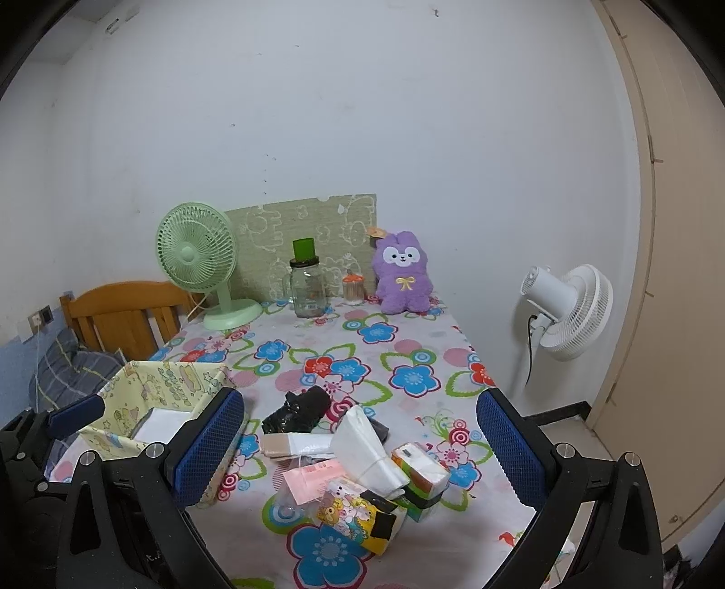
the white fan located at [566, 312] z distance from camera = 0.606 meters.
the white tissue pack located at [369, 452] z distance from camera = 0.217 meters.
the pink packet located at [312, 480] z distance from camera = 0.241 meters.
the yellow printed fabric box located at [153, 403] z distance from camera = 0.344 meters.
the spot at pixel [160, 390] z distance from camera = 0.333 meters.
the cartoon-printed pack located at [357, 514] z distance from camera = 0.196 meters.
